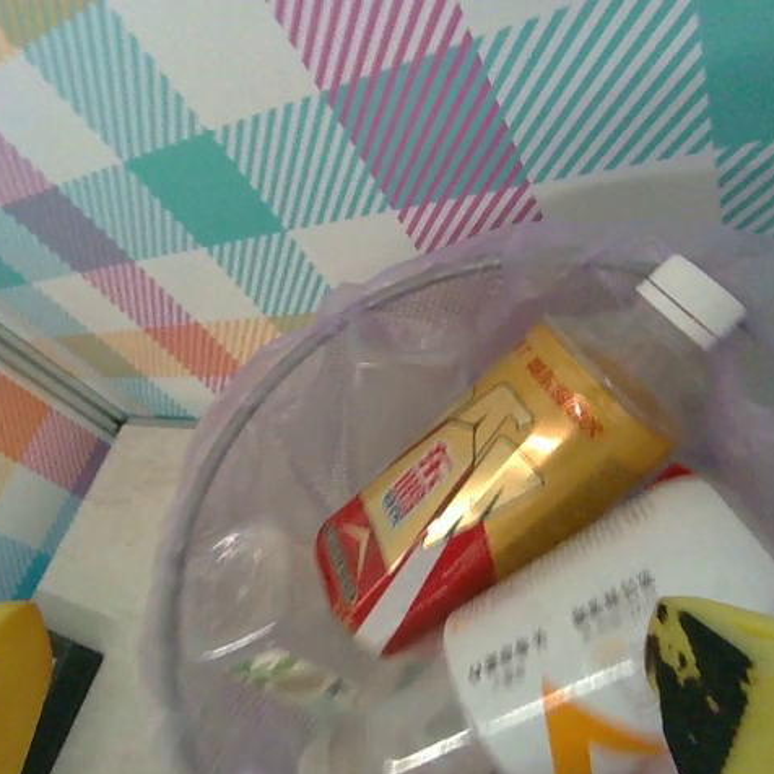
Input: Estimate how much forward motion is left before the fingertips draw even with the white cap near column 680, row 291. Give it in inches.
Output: 5.3
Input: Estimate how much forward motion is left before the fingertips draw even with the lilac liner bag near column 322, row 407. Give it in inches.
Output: 8.8
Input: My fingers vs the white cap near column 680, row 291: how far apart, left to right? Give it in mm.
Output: 111 right
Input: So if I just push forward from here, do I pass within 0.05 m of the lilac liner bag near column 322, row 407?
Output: no
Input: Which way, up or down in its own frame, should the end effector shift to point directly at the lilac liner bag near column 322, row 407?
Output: down
